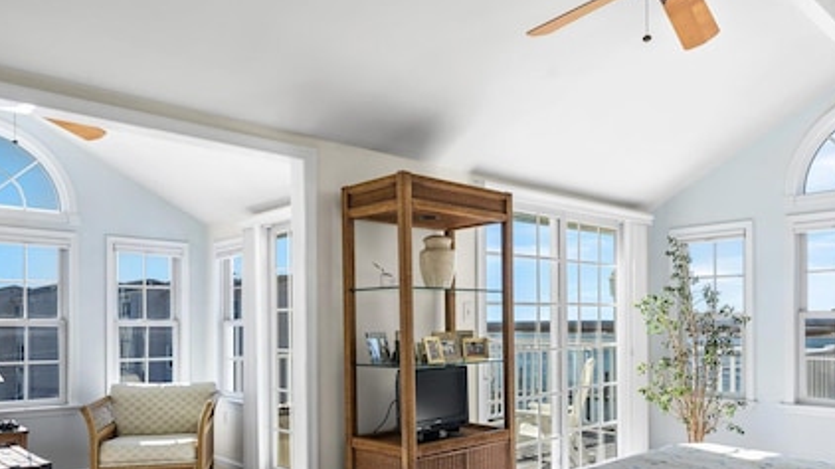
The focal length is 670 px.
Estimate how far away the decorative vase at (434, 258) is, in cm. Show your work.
Endpoints: (437, 233), (437, 288)
True size: about 31.3 cm
Apparent size = 288 - 233 = 55 px
Distance = focal length * true size / apparent size = 670 * 31.3 / 55 = 381.3 cm
